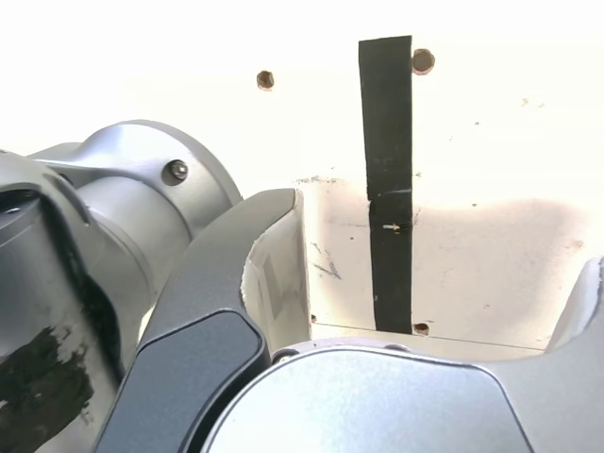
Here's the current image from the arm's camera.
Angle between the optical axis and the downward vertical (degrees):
34 deg
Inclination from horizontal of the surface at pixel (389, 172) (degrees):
0 deg
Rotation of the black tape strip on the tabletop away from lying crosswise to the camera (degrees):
82 deg
